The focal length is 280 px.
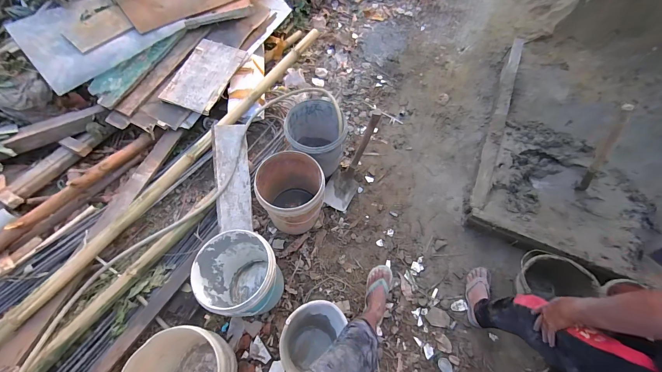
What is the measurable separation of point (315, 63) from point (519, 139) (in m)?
1.435

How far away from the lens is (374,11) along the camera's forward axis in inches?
92.71

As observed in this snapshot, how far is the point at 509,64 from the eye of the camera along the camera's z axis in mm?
1960

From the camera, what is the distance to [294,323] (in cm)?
115.6

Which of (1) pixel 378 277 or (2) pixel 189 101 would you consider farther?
(2) pixel 189 101

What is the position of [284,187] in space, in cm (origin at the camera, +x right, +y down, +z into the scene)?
(-25.2, 1.0, 153.6)

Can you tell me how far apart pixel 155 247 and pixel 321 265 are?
0.777 meters

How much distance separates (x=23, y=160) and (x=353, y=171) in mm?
1739

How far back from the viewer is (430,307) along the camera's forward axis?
1.347m

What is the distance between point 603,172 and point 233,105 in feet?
6.782

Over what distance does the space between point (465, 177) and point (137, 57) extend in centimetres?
198.2

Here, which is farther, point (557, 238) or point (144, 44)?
point (144, 44)

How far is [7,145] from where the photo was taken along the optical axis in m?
1.393

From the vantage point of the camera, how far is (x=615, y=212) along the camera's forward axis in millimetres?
1407

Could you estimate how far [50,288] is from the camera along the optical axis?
119.0 cm

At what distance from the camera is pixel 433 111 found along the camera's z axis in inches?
75.57

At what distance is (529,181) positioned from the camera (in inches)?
61.80

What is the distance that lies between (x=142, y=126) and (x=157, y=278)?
81.3 centimetres

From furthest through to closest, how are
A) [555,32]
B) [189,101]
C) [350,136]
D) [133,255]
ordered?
[555,32]
[350,136]
[189,101]
[133,255]

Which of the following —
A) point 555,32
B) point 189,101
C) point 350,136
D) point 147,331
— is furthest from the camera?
point 555,32

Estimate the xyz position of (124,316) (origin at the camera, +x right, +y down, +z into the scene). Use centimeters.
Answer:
(-89.5, 56.5, 122.5)

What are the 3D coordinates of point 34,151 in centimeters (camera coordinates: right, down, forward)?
(-157.1, -18.4, 149.6)
